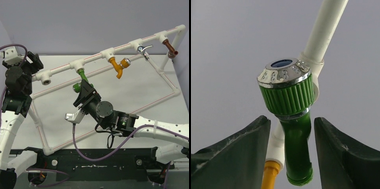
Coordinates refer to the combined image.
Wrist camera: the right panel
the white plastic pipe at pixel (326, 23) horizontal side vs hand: right
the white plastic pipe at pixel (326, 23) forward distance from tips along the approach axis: 9 centimetres
